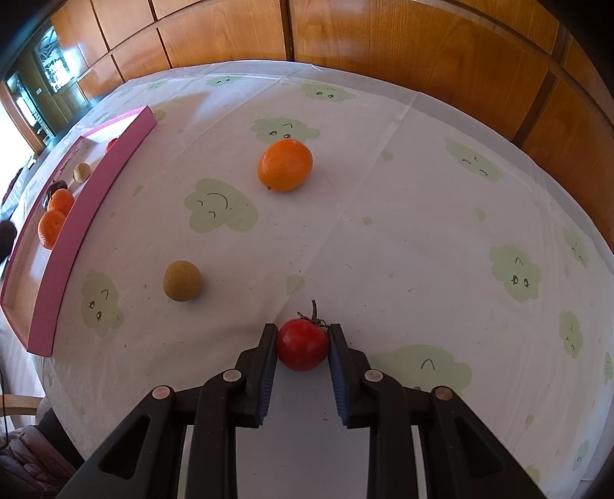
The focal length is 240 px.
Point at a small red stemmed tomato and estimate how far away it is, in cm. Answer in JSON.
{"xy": [301, 338], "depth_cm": 10.6}
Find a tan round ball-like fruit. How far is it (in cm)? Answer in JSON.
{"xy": [182, 276], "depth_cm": 12.0}
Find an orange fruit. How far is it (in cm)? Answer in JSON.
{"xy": [284, 165], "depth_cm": 14.3}
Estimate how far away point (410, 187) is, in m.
0.161
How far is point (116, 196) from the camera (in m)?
0.175
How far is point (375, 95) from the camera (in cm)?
21.6
